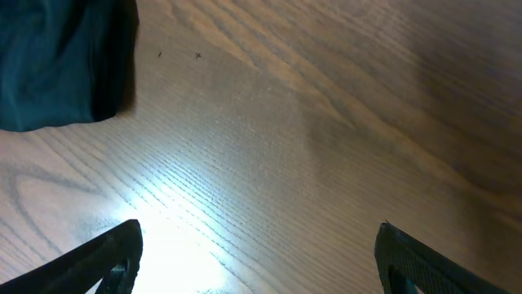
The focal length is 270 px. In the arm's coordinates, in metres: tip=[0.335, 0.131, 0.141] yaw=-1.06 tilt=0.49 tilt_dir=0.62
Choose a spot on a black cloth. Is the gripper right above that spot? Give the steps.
Black cloth: pixel (68, 37)
Where the gripper would land: (268, 193)
Offset right in the image: about -0.191 m
Offset up in the image: about 0.146 m
Image right, in the arm's axes = (cos(yaw), sin(yaw)) = (cos(-1.06), sin(-1.06)) = (0.489, -0.872)
Image up, in the arm's axes = (-sin(yaw), cos(yaw)) = (0.872, 0.489)
Move = offset right * image right + offset up * image up = -0.191 * (0.489, -0.872) + 0.146 * (0.872, 0.489) = (0.034, 0.238) m
Target = tip + move = (0.335, 0.131) + (0.034, 0.238) = (0.369, 0.369) m
Distance to move = sqrt(0.034^2 + 0.238^2) = 0.240 m
Lined up (within 0.02 m)? 0.240 >= 0.02, so no
